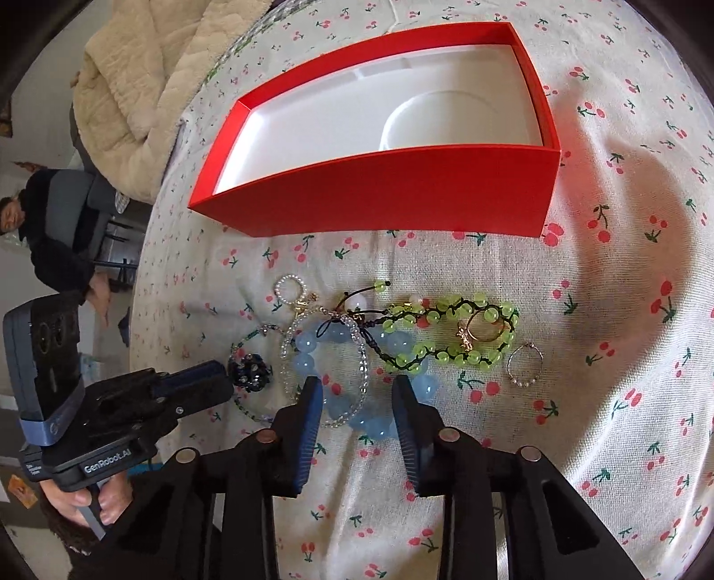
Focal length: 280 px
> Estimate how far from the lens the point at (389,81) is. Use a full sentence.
The z-distance from the camera to the point at (389,81) is 0.099 m.
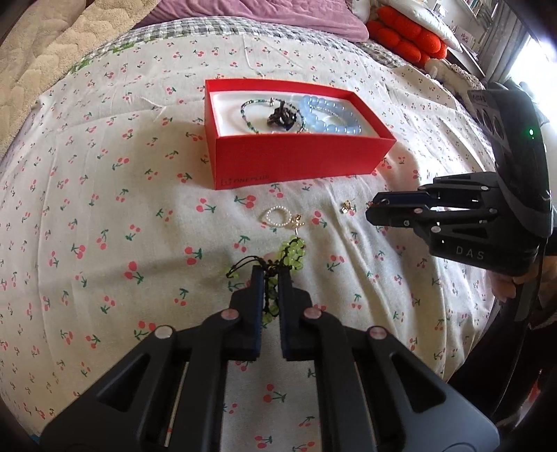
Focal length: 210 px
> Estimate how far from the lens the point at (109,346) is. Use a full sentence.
The z-distance from the camera to the point at (109,346) is 0.098 m.
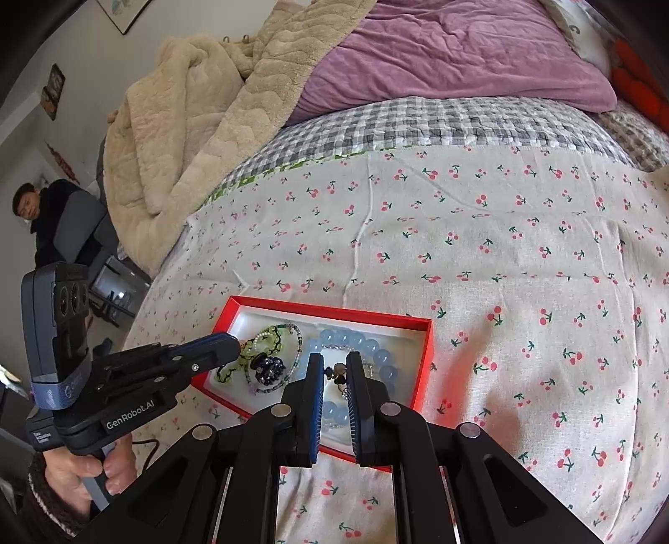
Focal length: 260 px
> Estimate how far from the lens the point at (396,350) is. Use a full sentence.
The z-distance from the camera to the point at (396,350) is 0.158 m.
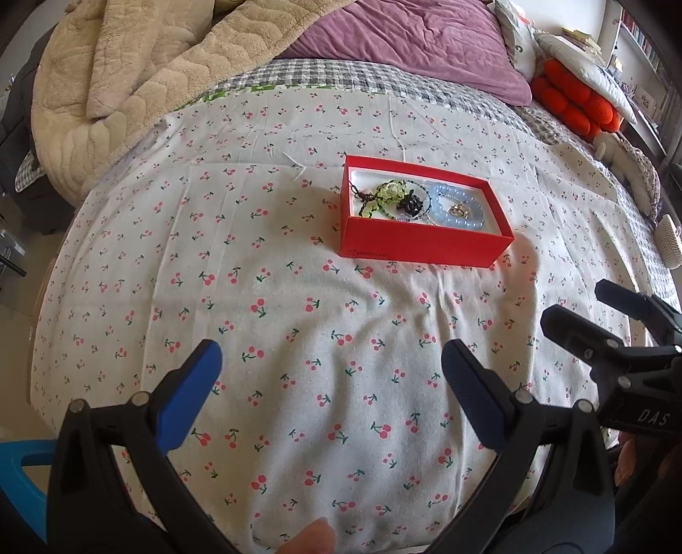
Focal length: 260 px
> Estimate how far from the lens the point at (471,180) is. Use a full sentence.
The z-distance from the camera to the point at (471,180) is 0.266 m.
